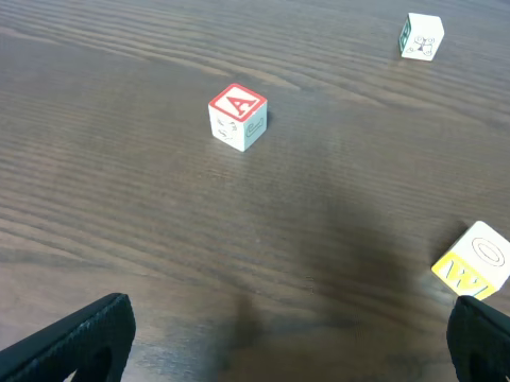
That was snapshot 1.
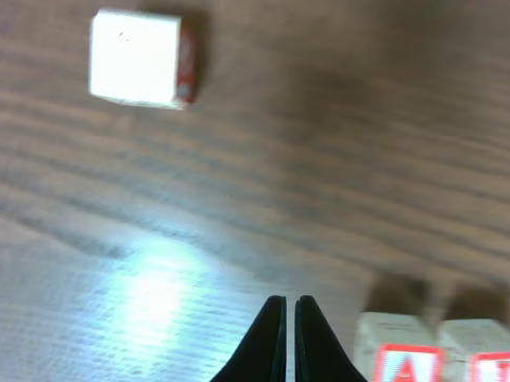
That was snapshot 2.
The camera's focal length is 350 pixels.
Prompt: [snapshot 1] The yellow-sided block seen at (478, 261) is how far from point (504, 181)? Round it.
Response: ~0.10 m

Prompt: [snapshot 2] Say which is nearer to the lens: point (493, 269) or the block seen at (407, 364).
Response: the block seen at (407, 364)

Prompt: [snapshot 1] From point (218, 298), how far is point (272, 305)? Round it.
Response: ~0.03 m

